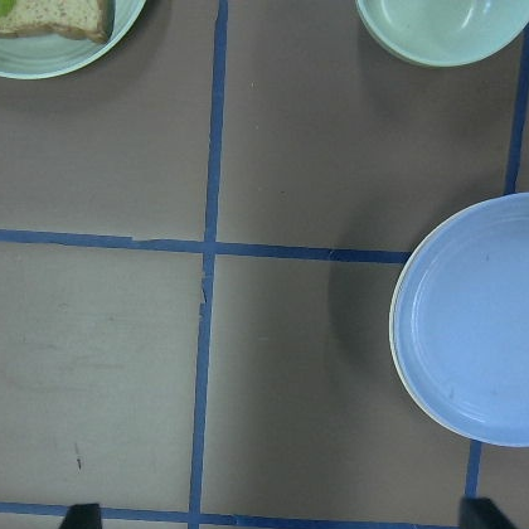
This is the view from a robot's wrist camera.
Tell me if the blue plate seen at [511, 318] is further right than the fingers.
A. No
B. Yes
B.
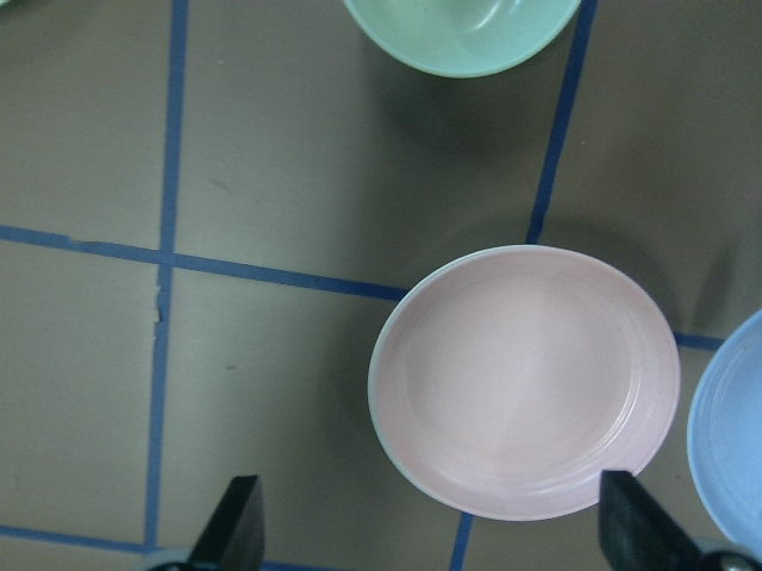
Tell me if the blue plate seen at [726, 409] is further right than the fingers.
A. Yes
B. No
A.
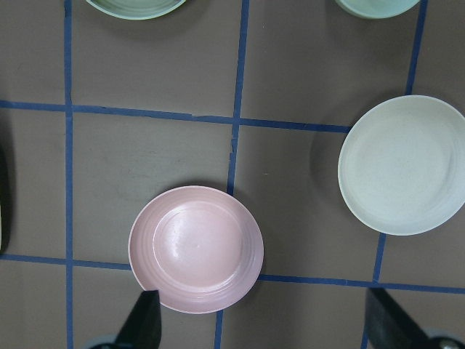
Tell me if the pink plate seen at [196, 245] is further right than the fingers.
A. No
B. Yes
A.
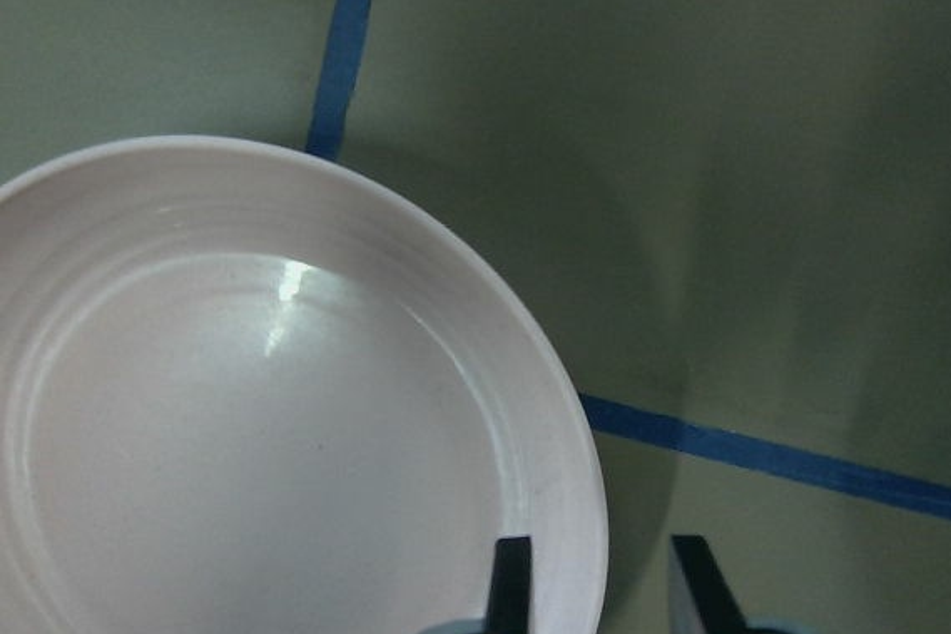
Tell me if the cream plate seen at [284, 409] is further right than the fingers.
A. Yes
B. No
B.
